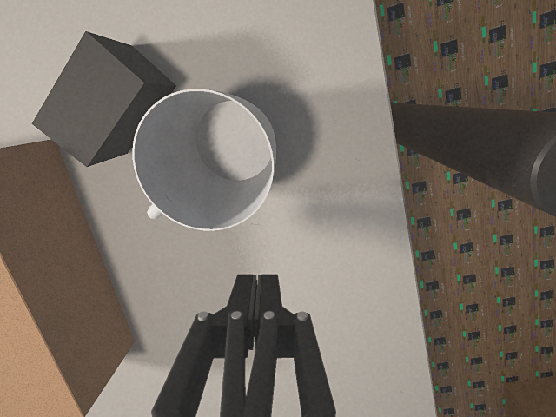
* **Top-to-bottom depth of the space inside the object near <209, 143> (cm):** 10.4 cm
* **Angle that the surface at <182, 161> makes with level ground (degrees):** 85°
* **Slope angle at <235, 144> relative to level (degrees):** 0°
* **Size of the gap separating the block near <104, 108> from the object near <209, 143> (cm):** 2.8 cm
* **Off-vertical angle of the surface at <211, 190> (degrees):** 5°
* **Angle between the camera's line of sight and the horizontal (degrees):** 70°
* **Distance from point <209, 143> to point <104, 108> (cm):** 9.0 cm
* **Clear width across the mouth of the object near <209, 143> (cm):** 8.6 cm
